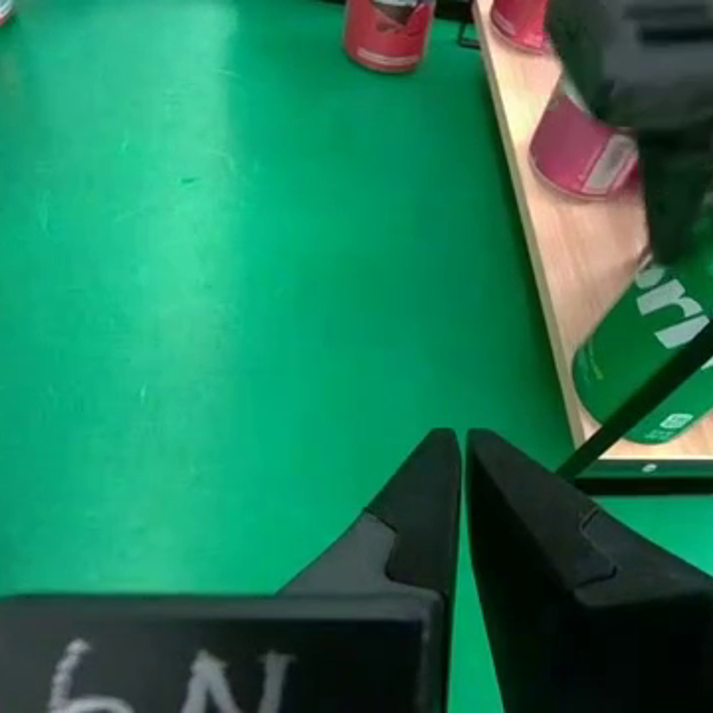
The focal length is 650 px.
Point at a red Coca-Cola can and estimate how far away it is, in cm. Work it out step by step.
Location: (585, 155)
Endpoints: (541, 118), (623, 187)
Span in pixels = √((623 - 541)² + (187 - 118)²) = 107 px
Actual span ≈ 6.5 cm
Depth = focal length · actual span / span in pixels = 650 · 6.5 / 107 = 39.5 cm
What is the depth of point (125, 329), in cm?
33.4
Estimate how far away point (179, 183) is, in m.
0.394
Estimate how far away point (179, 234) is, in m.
0.373
